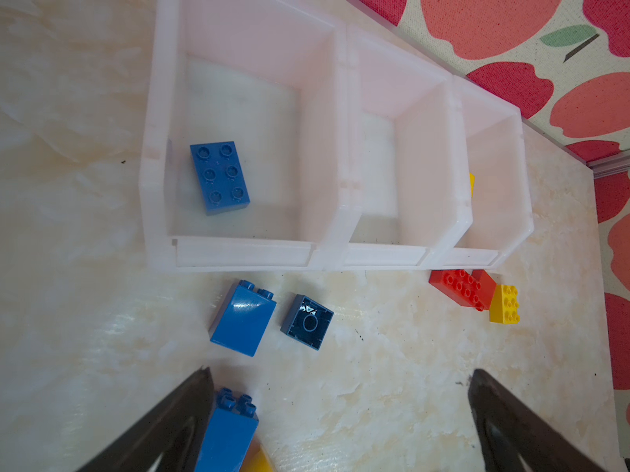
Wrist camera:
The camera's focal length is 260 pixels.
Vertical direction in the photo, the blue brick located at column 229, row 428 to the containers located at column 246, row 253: up.
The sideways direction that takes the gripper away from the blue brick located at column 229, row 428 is right.
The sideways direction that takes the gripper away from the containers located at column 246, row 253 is right.
